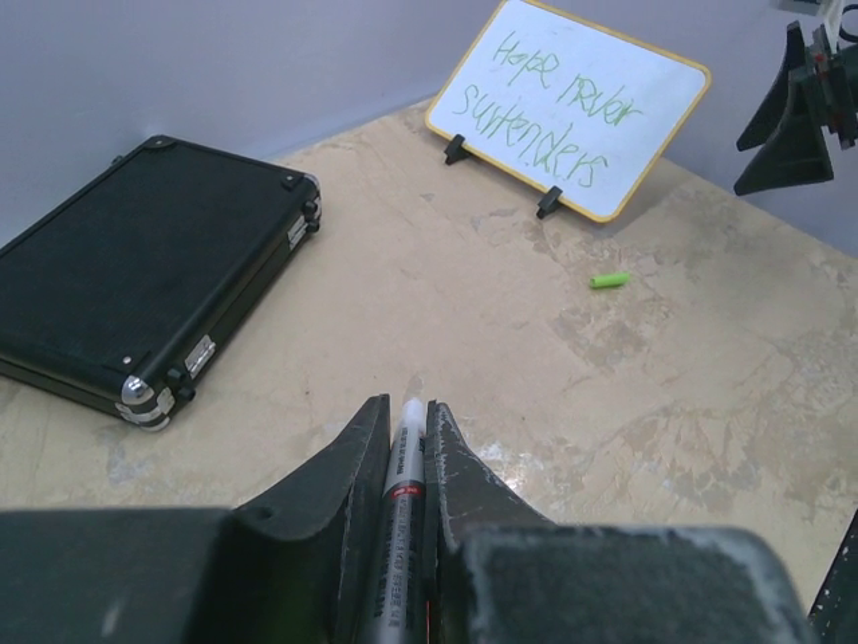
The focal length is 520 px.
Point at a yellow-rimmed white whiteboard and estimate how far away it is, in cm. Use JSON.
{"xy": [567, 103], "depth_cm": 64.4}
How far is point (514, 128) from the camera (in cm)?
66.4
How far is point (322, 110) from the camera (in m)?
0.718
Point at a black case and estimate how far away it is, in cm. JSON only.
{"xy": [136, 281], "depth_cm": 43.7}
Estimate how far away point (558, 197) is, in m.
0.621
